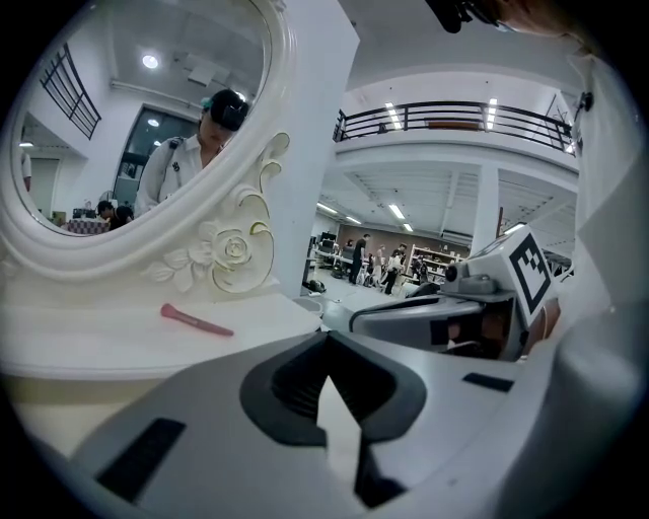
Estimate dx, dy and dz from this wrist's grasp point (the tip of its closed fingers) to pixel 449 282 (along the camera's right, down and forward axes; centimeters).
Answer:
(12.6, -2.9, 2.7)

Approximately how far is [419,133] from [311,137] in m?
2.288

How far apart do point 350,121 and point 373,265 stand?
3619 mm

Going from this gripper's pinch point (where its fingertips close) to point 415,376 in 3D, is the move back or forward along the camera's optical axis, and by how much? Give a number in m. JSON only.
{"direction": "back", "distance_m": 0.062}

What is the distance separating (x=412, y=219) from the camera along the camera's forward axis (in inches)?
155.47

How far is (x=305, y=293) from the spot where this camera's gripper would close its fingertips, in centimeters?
310.4

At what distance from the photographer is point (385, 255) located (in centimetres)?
439.1

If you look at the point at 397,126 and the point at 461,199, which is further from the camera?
the point at 461,199

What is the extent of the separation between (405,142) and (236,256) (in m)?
2.560

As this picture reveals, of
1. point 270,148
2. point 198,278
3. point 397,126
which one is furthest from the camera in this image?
point 397,126

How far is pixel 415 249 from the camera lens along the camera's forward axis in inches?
165.37

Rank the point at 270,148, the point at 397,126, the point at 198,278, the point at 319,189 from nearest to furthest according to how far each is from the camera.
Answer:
1. the point at 198,278
2. the point at 270,148
3. the point at 319,189
4. the point at 397,126

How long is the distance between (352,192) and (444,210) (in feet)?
7.701

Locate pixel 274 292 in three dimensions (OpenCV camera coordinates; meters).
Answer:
(-0.112, 0.072, 0.326)

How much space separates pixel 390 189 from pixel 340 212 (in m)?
1.525

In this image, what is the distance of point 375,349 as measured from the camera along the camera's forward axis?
75mm

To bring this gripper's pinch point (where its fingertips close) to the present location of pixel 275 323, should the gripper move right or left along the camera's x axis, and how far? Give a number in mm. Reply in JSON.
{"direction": "left", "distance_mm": 85}

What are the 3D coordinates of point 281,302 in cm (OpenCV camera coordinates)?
(-8.9, 8.7, 30.0)

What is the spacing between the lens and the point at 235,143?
17.6 centimetres

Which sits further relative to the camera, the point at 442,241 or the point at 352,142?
the point at 442,241

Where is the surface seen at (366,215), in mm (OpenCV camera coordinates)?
(1239, -1326, 4364)

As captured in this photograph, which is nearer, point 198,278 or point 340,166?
point 198,278

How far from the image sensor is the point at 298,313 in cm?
27.2

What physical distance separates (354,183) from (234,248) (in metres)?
3.455

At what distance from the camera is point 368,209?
416.9 centimetres

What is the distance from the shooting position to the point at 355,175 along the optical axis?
3.025 meters

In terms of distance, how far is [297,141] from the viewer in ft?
0.993
